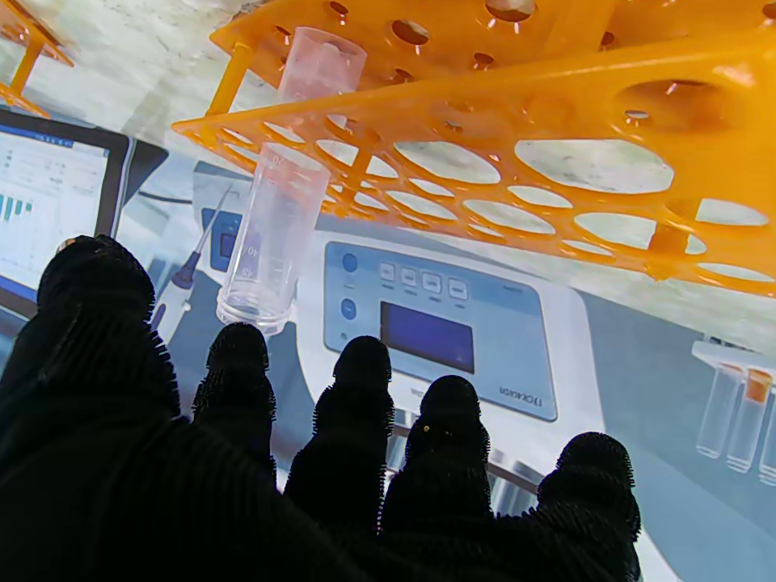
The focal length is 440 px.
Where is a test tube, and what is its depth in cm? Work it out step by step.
Position in the image: (726, 389)
Edges: (707, 456), (731, 369)
Size in pixels = √((731 − 707)² + (456 − 369)²) = 90 px
Real size ≈ 11.8 cm
Depth = focal length × real size / size in pixels = 440 × 11.8 / 90 = 57.7 cm
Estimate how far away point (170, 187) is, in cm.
77.8
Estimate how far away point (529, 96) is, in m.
0.077
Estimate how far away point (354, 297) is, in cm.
65.5
